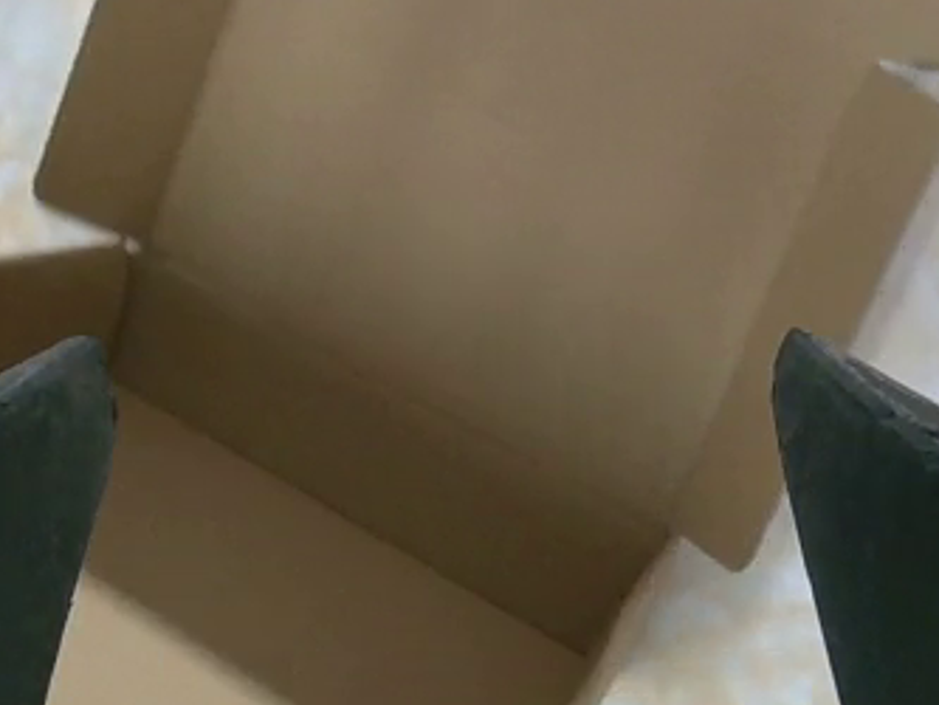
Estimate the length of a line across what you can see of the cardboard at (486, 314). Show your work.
Real size ~ 31.3 cm
Endpoints: (96, 10), (761, 529)
Size in pixels = sqrt((761 - 96)**2 + (529 - 10)**2) = 844 px
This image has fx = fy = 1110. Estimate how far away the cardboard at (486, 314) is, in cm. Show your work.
Depth = focal length * real size / size in pixels = 1110 * 31.3 / 844 = 41.2 cm
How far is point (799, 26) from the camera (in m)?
0.387
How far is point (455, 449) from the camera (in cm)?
43.2
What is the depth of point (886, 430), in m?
0.112
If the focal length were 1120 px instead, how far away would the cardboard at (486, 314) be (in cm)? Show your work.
Depth = focal length * real size / size in pixels = 1120 * 31.3 / 844 = 41.5 cm
